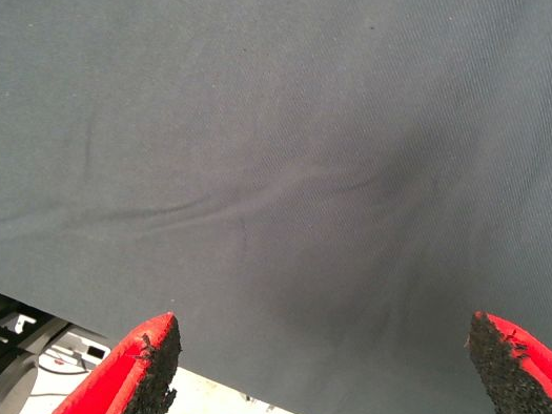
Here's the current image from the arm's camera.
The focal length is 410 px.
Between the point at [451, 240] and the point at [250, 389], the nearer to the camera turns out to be the point at [451, 240].
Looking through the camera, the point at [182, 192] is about 18 cm away.
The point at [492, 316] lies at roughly 9 cm from the camera.
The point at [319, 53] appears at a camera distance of 16 cm.
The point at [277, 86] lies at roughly 16 cm from the camera.
